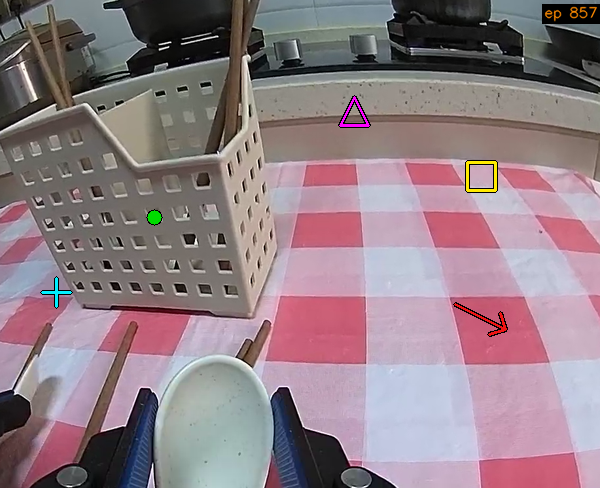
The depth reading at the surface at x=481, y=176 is 408 mm.
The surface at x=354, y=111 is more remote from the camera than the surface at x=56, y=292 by 124 mm.
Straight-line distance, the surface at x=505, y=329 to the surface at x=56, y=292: 339 mm.
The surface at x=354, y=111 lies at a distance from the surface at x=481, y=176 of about 153 mm.
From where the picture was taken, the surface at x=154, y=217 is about 216 mm away.
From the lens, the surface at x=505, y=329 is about 221 mm away.
